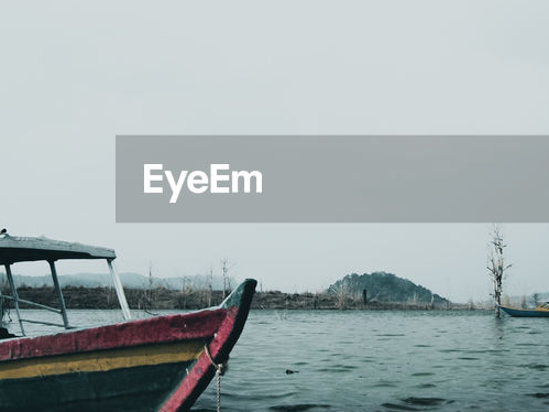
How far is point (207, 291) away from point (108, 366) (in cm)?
5391

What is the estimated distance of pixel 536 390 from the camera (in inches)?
465

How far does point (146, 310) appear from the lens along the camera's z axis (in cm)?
4794

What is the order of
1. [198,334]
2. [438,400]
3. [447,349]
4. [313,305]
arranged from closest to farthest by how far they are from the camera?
1. [198,334]
2. [438,400]
3. [447,349]
4. [313,305]

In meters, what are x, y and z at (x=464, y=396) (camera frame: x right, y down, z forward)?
(3.67, 3.63, 11.45)

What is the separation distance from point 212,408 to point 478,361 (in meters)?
8.48

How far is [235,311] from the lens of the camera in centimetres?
633

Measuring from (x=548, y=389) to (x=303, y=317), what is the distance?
3326cm

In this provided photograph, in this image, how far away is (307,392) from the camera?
12.5 m

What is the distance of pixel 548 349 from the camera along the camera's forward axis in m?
20.1

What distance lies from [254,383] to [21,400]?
6.92 meters

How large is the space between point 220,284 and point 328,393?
55125mm

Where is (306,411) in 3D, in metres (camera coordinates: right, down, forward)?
(0.61, 3.53, 10.60)

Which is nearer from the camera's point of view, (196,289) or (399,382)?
(399,382)

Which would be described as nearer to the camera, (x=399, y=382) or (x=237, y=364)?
(x=399, y=382)

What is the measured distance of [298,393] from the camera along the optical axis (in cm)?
1241

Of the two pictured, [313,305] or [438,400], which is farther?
[313,305]

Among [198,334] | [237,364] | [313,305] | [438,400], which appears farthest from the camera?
[313,305]

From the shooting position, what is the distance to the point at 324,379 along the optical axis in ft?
46.4

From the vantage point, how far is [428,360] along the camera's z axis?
1733cm

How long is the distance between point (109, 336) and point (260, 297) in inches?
2216

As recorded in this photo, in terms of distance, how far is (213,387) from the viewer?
1273 cm

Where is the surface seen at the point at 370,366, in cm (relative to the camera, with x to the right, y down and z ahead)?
(264, 431, 1631)
